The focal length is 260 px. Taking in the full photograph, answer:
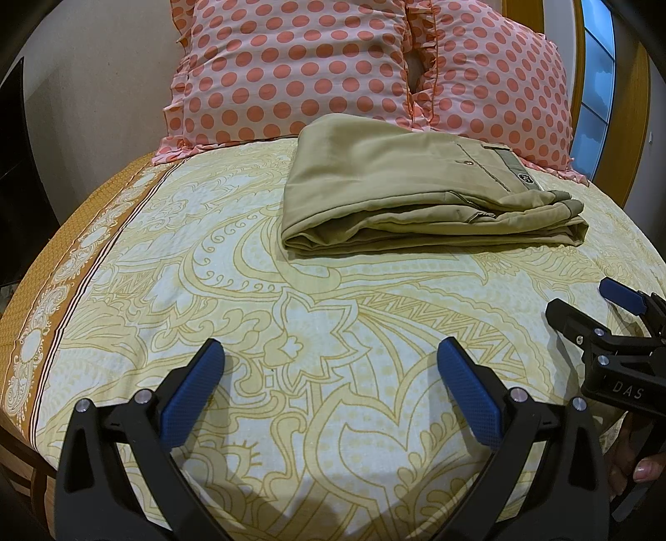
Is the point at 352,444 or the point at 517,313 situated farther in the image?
the point at 517,313

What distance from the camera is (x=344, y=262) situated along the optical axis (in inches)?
6.41

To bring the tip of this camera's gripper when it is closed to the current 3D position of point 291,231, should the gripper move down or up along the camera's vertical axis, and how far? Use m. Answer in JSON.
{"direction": "up", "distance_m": 0.060}

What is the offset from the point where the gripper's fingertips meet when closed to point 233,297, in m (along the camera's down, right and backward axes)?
(-0.020, -0.056, -0.011)

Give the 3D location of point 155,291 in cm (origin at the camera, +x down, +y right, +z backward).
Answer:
(1.3, -11.9, -14.4)

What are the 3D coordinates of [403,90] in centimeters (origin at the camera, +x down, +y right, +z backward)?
(-32.9, 13.1, -37.0)

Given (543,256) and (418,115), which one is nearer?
(543,256)

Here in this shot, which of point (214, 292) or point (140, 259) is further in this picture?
point (140, 259)

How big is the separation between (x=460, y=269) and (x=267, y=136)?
14.56 inches

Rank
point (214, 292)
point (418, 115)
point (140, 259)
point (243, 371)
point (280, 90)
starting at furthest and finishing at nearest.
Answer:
point (418, 115) → point (280, 90) → point (140, 259) → point (214, 292) → point (243, 371)

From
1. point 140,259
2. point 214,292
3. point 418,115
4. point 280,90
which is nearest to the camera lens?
point 214,292

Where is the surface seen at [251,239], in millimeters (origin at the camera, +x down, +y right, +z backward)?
(-24, -58, -180)

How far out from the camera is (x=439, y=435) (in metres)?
0.09

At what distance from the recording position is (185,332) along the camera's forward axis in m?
0.12

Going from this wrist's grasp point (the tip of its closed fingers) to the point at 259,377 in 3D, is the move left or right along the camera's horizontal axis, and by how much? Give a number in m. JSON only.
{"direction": "left", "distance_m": 0.033}

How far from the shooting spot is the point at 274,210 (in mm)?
209

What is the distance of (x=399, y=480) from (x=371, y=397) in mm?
40

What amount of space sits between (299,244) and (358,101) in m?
0.33

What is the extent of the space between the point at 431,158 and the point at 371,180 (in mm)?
118

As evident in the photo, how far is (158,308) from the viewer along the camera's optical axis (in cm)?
13.4

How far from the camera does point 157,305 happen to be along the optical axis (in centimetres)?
13.6

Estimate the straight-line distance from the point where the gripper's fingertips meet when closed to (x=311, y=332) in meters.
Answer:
0.01

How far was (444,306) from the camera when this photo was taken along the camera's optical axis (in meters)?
0.14

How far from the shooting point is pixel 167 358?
11.0 centimetres

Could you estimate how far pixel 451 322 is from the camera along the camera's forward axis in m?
0.13

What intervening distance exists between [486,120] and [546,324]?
16.74 inches

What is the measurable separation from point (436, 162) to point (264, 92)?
29.5cm
